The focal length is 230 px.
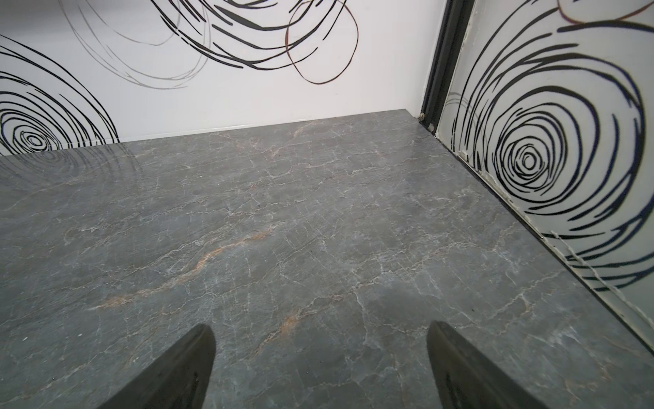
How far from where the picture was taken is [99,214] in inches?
11.77

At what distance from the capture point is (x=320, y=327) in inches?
7.34

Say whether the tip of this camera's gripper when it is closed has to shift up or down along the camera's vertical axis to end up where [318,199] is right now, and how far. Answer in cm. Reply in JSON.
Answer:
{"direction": "up", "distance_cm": 5.5}

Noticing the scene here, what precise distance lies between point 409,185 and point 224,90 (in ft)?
1.169

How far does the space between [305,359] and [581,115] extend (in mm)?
353

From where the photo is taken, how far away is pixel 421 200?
0.924ft

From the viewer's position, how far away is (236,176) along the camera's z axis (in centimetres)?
34.3

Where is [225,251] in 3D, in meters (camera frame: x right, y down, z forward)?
(-0.102, 0.047, 0.246)

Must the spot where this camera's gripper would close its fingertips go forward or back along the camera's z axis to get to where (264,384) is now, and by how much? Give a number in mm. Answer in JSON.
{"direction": "forward", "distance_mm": 67}

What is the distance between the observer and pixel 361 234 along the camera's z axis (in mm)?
251

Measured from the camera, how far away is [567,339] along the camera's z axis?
16.9 centimetres

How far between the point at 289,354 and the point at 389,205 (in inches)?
7.28

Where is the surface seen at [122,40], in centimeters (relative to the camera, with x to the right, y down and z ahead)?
(-31.1, -23.9, 35.9)

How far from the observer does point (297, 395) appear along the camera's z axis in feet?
0.513

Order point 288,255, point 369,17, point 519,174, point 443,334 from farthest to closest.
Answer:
point 369,17, point 519,174, point 288,255, point 443,334

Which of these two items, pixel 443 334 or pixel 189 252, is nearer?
pixel 443 334

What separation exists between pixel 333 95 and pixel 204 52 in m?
0.231

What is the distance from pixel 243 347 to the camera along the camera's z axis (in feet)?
0.589

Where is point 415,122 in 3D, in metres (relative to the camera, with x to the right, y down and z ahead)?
(0.178, -0.141, 0.428)

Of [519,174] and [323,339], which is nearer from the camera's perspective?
[323,339]

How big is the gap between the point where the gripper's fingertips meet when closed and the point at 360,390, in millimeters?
96

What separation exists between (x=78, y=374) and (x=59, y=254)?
15.4 cm

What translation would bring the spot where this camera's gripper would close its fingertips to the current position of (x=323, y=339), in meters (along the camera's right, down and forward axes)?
(0.002, 0.049, 0.085)

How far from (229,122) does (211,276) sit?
1.049ft

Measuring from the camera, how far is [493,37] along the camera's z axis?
33.5 cm

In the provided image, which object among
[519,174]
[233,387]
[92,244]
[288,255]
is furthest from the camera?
[519,174]
